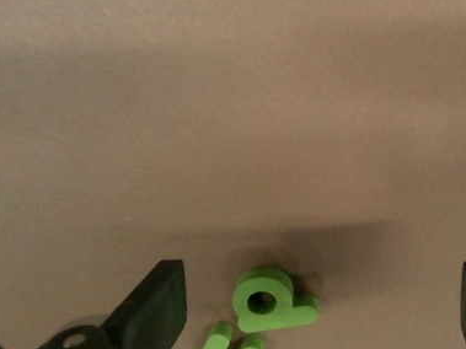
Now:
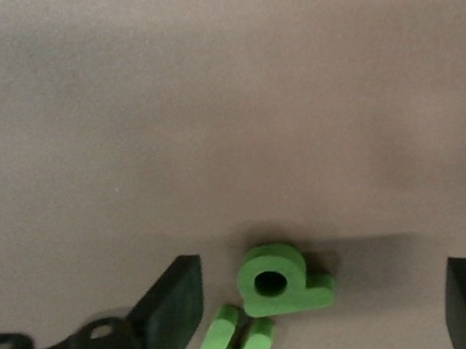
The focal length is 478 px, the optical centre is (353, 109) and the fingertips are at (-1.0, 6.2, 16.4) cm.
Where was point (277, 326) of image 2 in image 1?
[266, 339]
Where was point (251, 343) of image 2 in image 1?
out of view
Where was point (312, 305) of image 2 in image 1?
[298, 321]
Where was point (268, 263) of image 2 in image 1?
[260, 284]
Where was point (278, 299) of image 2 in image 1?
[268, 316]
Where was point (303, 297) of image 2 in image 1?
[290, 314]
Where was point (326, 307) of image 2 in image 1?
[310, 322]
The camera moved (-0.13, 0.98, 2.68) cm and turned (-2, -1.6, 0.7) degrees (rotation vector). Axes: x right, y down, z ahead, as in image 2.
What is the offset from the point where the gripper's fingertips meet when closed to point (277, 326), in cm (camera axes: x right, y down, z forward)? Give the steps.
In image 1: (266, 339)
Lens distortion: small
Without the rotation = (266, 339) rotated by (2, 1.6, -0.7) degrees = (284, 319)
Shift in x = 284 - 277 = 7 px, too small to triangulate
Depth ≈ 17.9 cm
Right of the camera = (x - centre x) × depth / focal length = (277 - 353) × 17.9 / 478 = -2.8 cm
Down from the camera = (y - centre y) × depth / focal length = (326 - 109) × 17.9 / 478 = 8.1 cm
From the fingertips = (right, down, depth) - fingertips = (-2.8, 8.1, 17.9) - (-1.0, 6.2, 16.4) = (-1.8, 1.9, 1.5) cm
Between the fingers? no
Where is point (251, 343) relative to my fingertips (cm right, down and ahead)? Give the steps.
In image 1: out of view, so can't triangulate
Depth ≈ 17.1 cm
Right of the camera = (x - centre x) × depth / focal length = (251 - 353) × 17.1 / 478 = -3.6 cm
Down from the camera = (y - centre y) × depth / focal length = (343 - 109) × 17.1 / 478 = 8.4 cm
From the fingertips = (right, down, depth) - fingertips = (-3.6, 8.4, 17.1) - (-1.0, 6.2, 16.4) = (-2.6, 2.2, 0.7) cm
Between the fingers? no
